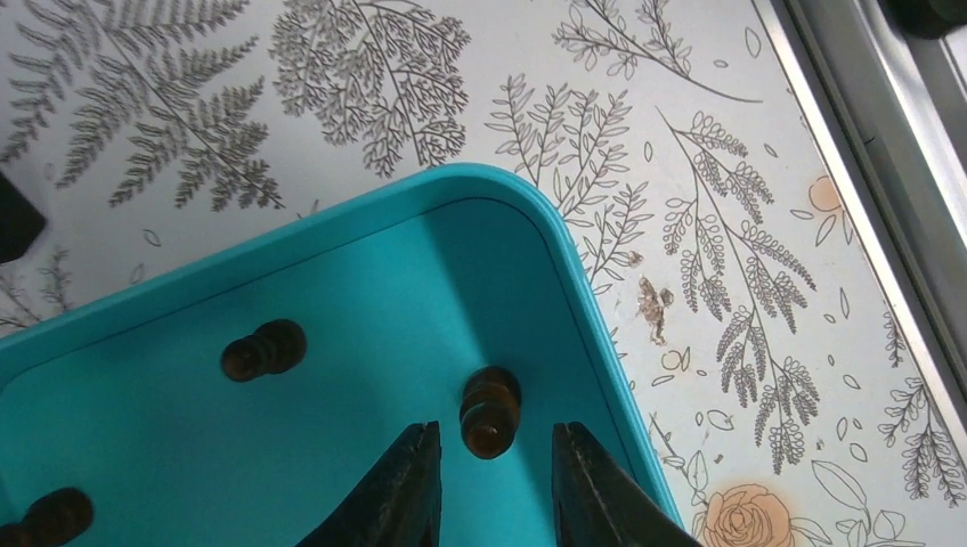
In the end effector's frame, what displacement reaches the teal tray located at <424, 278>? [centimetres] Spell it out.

left by two centimetres / up by one centimetre / forward by six centimetres

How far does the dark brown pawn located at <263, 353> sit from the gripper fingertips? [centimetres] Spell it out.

seven centimetres

